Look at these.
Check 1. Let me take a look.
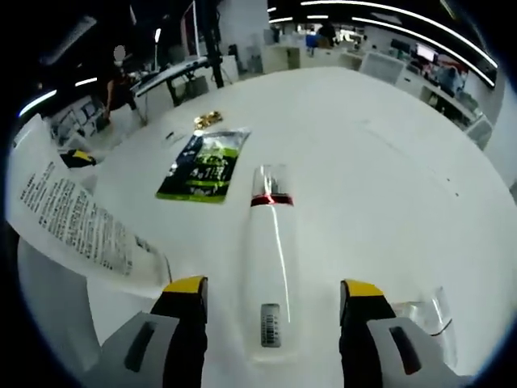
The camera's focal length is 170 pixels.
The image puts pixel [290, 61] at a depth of one hundred four inches.
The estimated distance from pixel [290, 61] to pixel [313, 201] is one hundred fifty-one inches.
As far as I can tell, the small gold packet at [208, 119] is thirteen inches from the camera.
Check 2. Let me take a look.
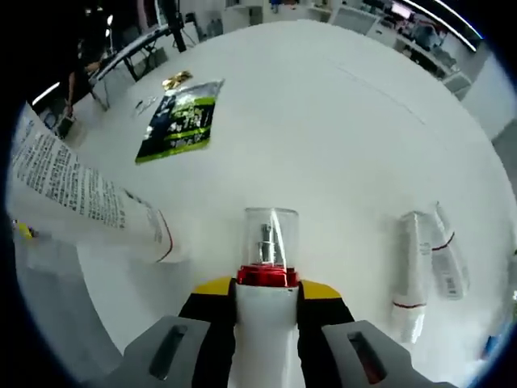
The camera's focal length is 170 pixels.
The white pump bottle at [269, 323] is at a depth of three inches.
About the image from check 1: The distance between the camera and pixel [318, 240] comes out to six inches.
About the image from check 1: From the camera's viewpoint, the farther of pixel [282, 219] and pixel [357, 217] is pixel [357, 217].
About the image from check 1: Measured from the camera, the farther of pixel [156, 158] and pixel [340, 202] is pixel [156, 158].
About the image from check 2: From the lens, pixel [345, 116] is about seven inches away.
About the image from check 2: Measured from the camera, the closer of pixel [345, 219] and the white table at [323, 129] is pixel [345, 219].
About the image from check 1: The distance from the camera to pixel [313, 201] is seven inches.
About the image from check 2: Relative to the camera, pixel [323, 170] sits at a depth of six inches.
